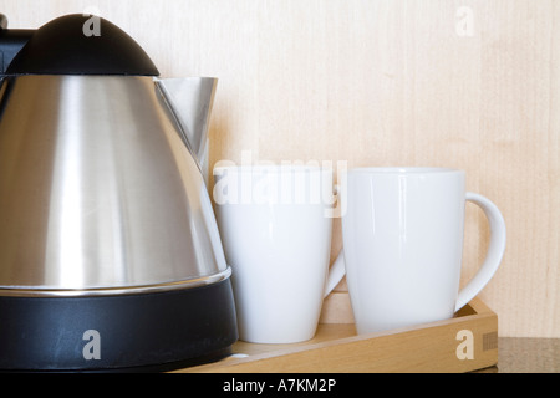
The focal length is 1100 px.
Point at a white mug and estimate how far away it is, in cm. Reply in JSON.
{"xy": [276, 246], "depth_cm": 75.6}
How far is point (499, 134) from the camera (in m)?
0.851
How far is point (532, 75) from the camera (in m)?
0.849
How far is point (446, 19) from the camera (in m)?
0.848
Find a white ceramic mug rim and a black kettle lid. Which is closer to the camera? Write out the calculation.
White ceramic mug rim: pixel (270, 168), depth ≈ 79.1 cm
Black kettle lid: pixel (81, 50), depth ≈ 70.1 cm
Comparison: 70.1 < 79.1
Closer: black kettle lid
